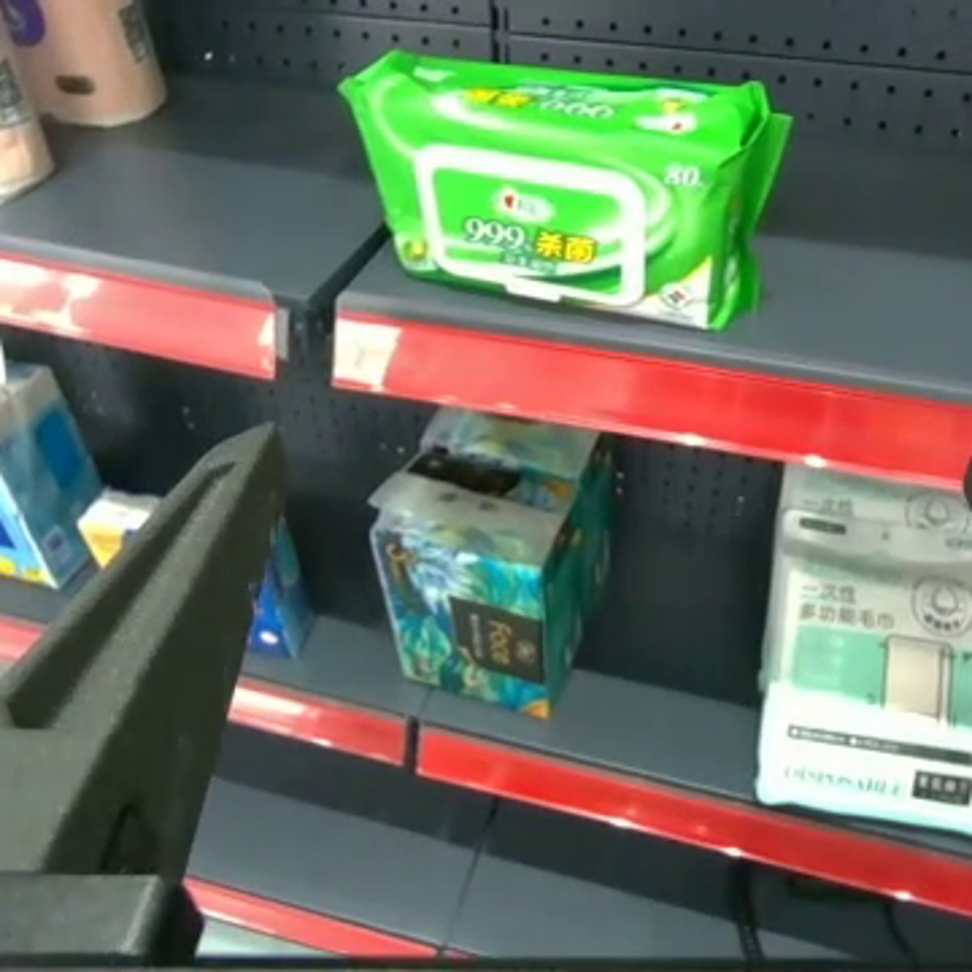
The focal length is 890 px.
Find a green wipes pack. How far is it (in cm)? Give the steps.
Position in the image: (565, 198)
Opposite edges: (374, 175), (764, 208)
Span in pixels = √((764 − 374)² + (208 − 175)²) = 391 px
Physical span ≈ 18.6 cm
Distance from the camera = focal length × physical span / span in pixels = 890 × 18.6 / 391 = 42.3 cm
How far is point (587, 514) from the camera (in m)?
0.686
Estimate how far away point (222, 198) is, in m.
0.520
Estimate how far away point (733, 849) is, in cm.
66.5
